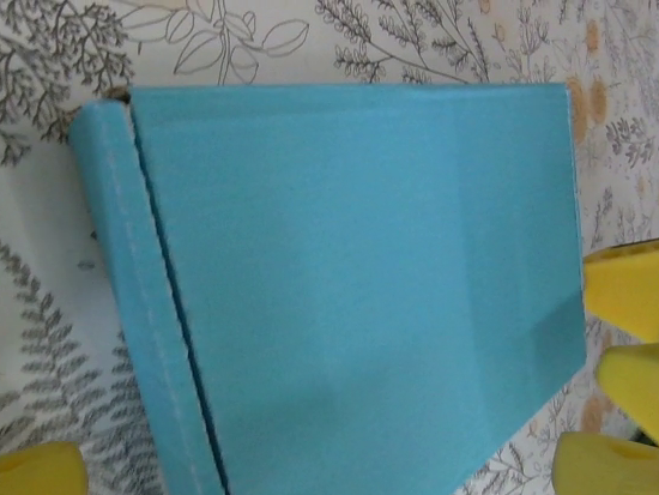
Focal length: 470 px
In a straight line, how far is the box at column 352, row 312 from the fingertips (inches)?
1.6
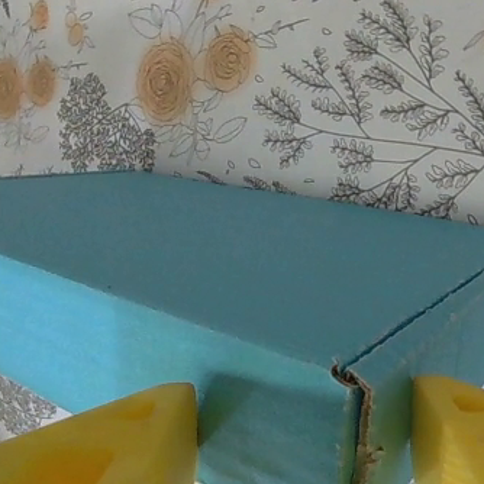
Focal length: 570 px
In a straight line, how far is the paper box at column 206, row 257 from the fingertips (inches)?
1.9
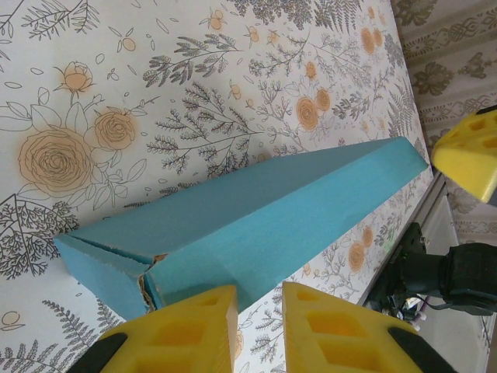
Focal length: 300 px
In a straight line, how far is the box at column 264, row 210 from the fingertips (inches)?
1.4
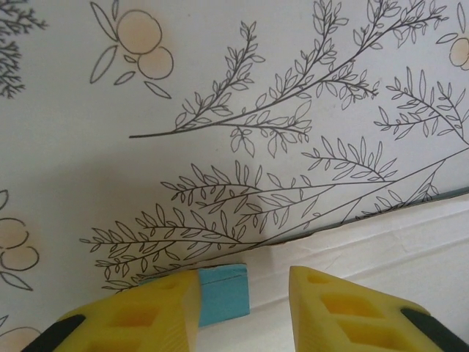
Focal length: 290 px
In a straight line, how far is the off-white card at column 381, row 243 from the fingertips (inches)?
2.5
